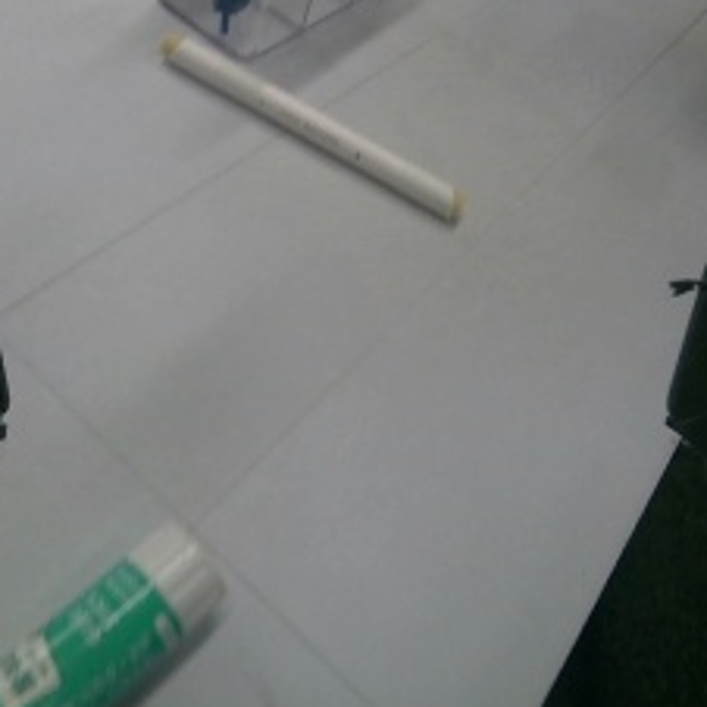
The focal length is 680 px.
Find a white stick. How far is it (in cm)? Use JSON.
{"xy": [186, 51], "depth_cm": 29.0}
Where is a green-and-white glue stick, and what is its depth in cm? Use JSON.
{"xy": [76, 667], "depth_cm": 15.1}
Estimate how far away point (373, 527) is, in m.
0.21
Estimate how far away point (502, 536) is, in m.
0.22
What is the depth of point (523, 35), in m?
0.38
